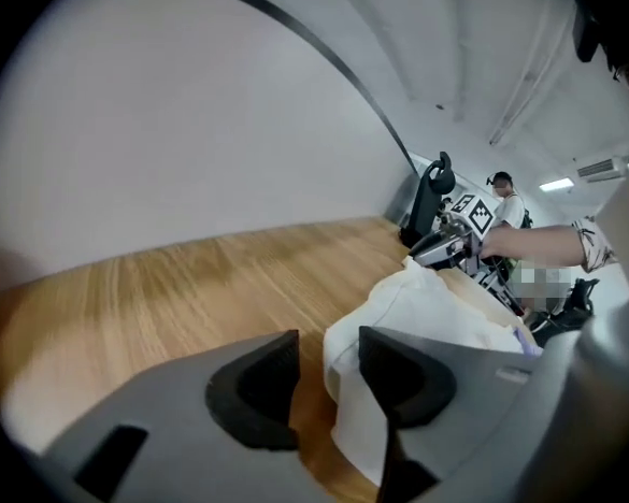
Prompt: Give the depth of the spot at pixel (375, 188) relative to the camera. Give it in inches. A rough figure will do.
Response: The depth is 16 in.

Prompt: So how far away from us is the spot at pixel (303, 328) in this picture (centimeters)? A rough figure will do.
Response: Roughly 11 cm.

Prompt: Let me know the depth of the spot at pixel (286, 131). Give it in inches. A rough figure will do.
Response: It's 6 in away.

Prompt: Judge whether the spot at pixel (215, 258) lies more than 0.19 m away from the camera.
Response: No

